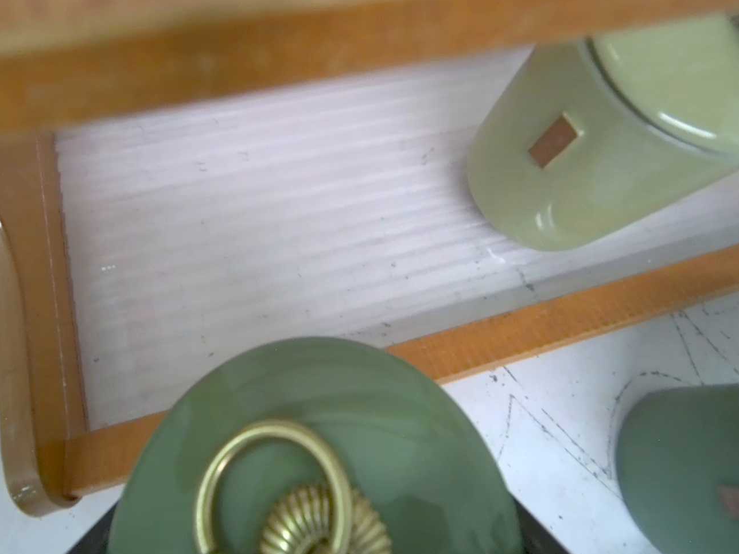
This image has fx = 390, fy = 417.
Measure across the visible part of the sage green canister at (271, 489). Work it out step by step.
Physical span ≈ 6.8 cm
Opposite edges: (125, 489), (506, 489)
Span in pixels = 506 − 125 = 381 px
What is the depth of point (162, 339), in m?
0.178
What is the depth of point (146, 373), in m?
0.174
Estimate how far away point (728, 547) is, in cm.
14.2
